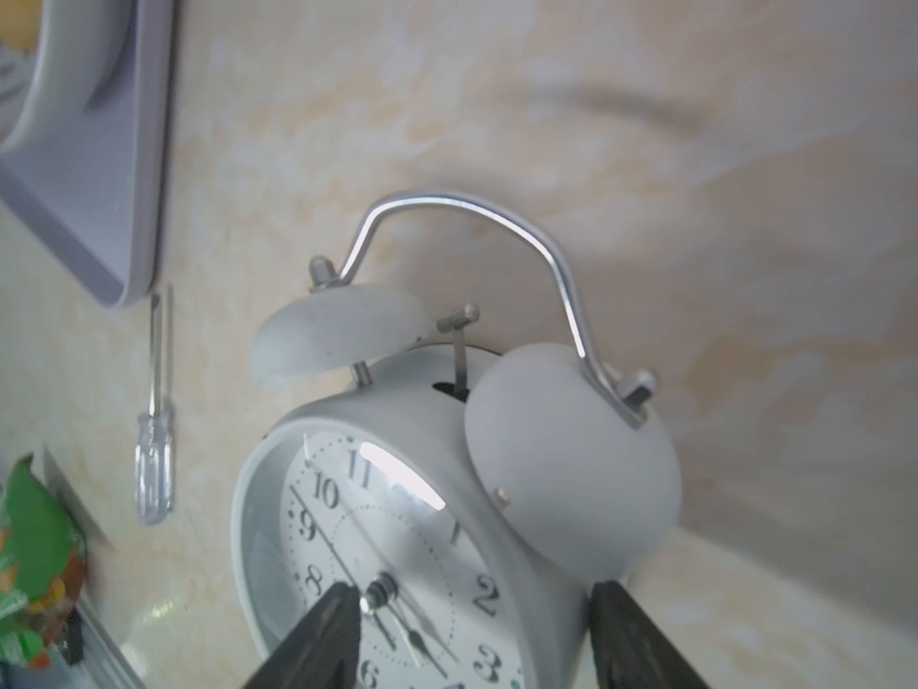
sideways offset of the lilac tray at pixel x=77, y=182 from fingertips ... Left by 24 cm.
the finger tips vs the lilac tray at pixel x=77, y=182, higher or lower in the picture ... Lower.
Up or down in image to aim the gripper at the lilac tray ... Up.
